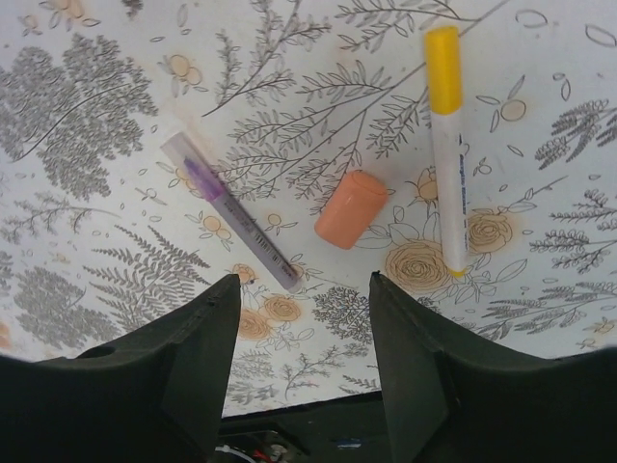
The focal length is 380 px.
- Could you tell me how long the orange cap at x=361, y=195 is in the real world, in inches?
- 1.6 in
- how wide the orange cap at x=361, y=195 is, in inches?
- 0.9 in
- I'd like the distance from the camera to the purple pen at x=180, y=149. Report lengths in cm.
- 19.8 cm
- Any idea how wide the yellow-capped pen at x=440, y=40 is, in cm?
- 1.3 cm
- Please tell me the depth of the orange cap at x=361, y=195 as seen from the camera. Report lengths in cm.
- 17.8 cm
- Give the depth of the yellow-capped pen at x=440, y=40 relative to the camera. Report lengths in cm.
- 13.9 cm
